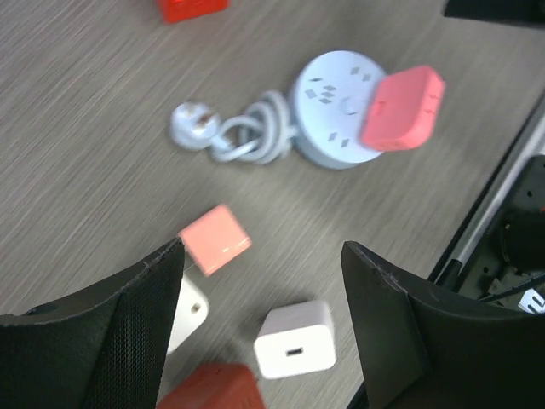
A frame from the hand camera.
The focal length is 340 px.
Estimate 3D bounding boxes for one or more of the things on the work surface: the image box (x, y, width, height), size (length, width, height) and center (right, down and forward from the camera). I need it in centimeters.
1. white box: [254, 301, 82, 78]; [6.4, 3.6, 7.2]; [1.5, 10.2, 26.1] cm
2. pink sticky note: [360, 66, 85, 86]; [6.5, 3.4, 8.5]; [9.8, -7.3, 28.5] cm
3. white round power strip: [290, 50, 96, 120]; [10.2, 8.1, 3.3]; [5.2, -8.4, 30.1] cm

